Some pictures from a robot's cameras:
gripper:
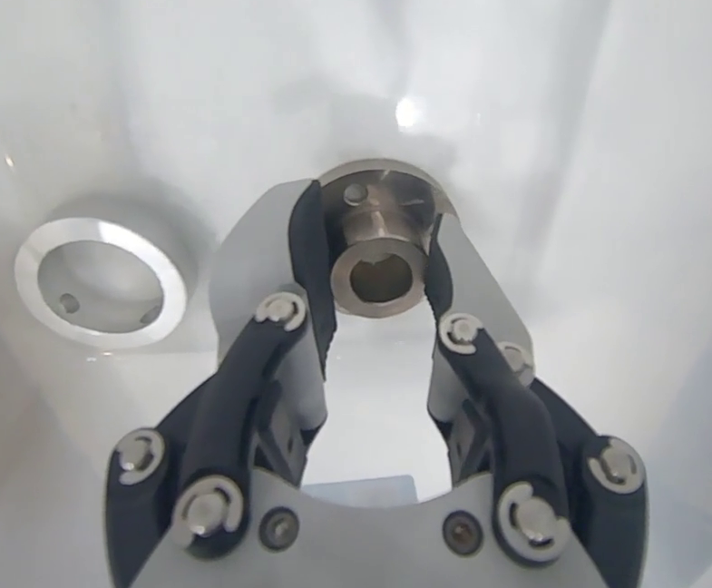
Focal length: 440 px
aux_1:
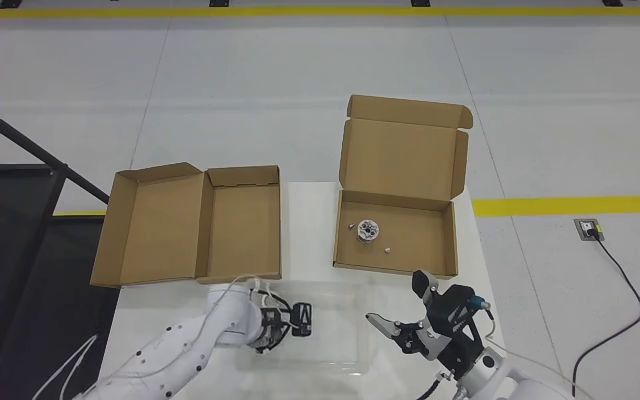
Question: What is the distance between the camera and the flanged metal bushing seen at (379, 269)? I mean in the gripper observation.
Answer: 13.4 cm

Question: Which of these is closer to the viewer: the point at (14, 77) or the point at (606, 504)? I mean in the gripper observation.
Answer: the point at (606, 504)

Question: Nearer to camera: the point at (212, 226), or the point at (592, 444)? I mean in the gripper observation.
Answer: the point at (592, 444)

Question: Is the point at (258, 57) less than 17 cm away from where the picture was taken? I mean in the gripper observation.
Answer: yes

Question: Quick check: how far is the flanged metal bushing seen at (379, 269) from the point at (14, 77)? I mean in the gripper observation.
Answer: 11.5 cm

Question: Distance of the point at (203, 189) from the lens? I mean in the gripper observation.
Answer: 13.0 cm

